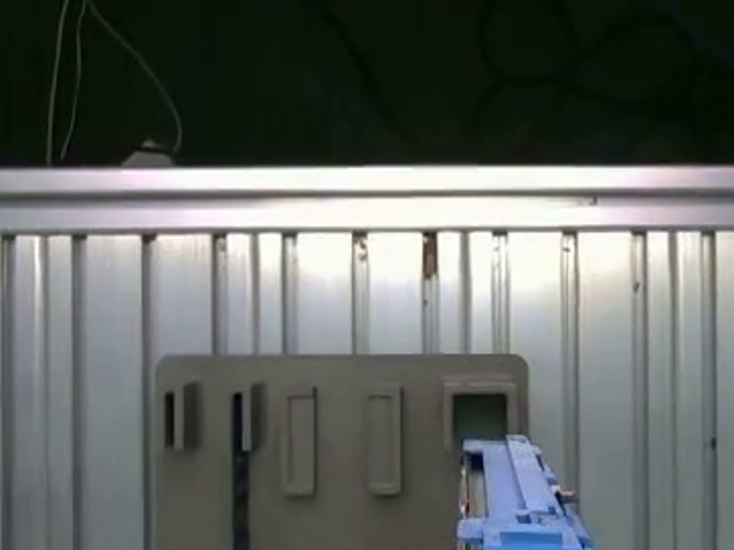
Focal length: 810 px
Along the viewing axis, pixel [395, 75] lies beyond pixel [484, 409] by eighty-six centimetres.
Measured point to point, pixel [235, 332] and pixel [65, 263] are ten centimetres apart.
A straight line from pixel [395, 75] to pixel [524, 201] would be eighty-eight centimetres long.
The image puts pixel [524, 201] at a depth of forty-five centimetres.
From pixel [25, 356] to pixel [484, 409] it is twenty-six centimetres.
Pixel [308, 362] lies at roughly forty-five centimetres from the camera.
